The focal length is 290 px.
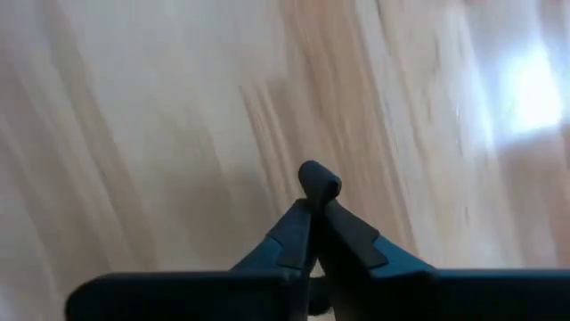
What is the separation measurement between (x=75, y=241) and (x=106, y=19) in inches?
3.31

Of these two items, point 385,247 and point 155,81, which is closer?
point 385,247

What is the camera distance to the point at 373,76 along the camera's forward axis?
5.19 inches

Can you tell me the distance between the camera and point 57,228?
0.349 ft

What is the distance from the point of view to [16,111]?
10.2 cm

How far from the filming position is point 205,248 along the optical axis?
0.12 meters

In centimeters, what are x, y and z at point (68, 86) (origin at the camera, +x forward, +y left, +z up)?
(10.5, 8.2, 2.7)

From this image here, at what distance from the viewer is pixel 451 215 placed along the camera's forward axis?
145 mm

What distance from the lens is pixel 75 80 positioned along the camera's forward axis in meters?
0.11

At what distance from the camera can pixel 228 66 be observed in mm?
118

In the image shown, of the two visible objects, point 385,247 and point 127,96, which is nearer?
point 385,247

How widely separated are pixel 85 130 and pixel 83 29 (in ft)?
0.12

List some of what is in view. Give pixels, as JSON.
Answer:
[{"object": "small dark rubber band", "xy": [318, 181]}]

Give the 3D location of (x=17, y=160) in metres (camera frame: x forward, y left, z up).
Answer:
(0.103, 0.098, 0.000)

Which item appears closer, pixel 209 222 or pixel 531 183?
pixel 209 222

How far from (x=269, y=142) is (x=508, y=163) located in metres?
0.13

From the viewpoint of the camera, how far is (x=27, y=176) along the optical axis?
10.4 cm

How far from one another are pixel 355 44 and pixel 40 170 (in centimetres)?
13.5
